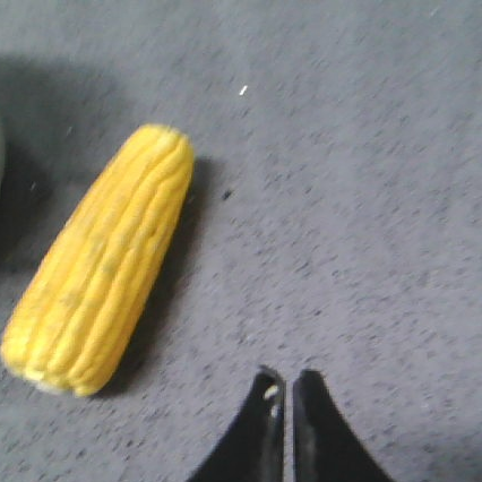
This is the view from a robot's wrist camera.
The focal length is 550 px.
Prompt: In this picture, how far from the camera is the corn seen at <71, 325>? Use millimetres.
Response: Estimated at 238 millimeters.

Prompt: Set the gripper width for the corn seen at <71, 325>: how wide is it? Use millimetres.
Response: 48 millimeters

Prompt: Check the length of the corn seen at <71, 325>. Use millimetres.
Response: Somewhere around 148 millimeters.

